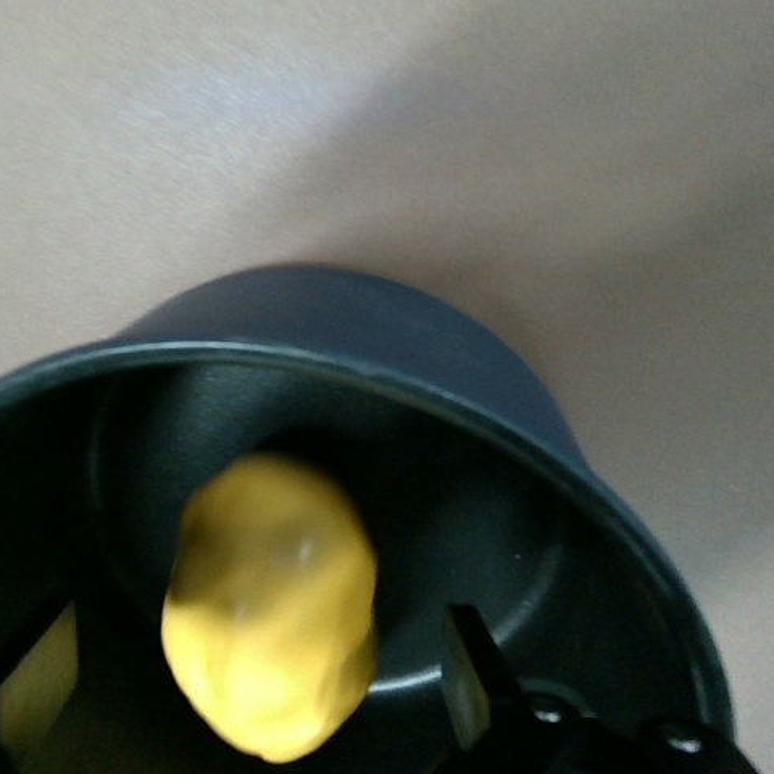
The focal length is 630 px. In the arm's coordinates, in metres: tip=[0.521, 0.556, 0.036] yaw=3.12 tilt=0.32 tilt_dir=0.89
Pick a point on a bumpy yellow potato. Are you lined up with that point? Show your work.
Bumpy yellow potato: at (270, 624)
Where the gripper would land: (264, 616)
Gap right in the picture: about 0.005 m
Gap up in the picture: about 0.008 m
Picture right, in the arm's axes = (cos(yaw), sin(yaw)) = (cos(3.12), sin(3.12)) = (-1.000, 0.022)
Picture up, in the arm's axes = (-sin(yaw), cos(yaw)) = (-0.022, -1.000)
Move = gap right * picture right + gap up * picture up = 0.005 * (-1.000, 0.022) + 0.008 * (-0.022, -1.000) = (-0.005, -0.008) m
New position = tip + move = (0.521, 0.556) + (-0.005, -0.008) = (0.516, 0.548) m
Distance to move = sqrt((-0.005)^2 + (-0.008)^2) = 0.009 m
Lined up (within 0.02 m)? 0.009 < 0.02, so yes
